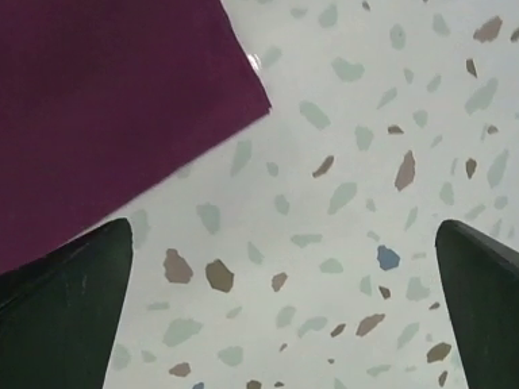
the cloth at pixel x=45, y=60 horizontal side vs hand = left
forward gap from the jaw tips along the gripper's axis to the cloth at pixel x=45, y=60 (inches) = 3
